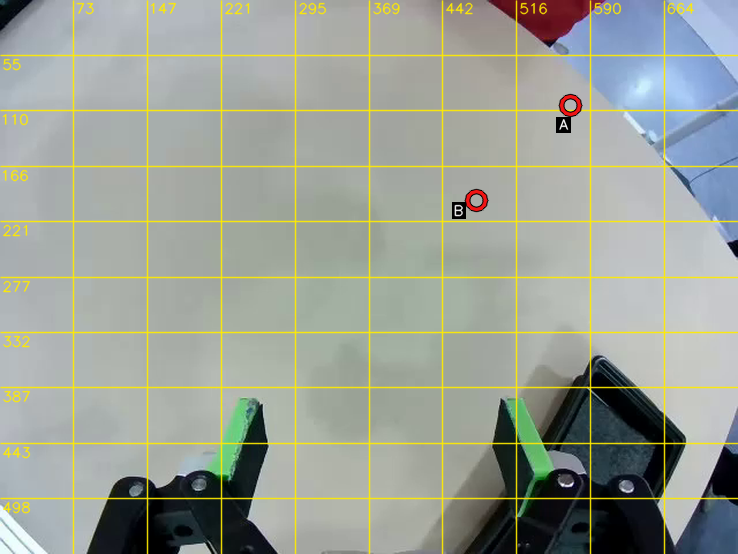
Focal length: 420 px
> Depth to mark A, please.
about 318 mm
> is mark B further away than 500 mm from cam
no
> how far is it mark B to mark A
about 147 mm
